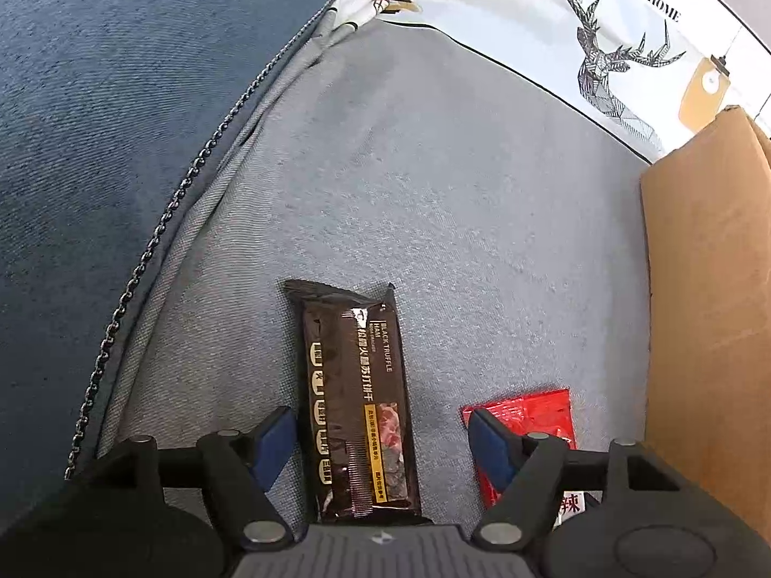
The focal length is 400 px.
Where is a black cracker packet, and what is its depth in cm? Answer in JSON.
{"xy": [355, 405], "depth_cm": 16.1}
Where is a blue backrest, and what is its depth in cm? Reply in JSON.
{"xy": [72, 119], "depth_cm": 6.6}
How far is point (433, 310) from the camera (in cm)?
20.3
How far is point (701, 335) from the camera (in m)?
0.202
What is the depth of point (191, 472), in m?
0.082
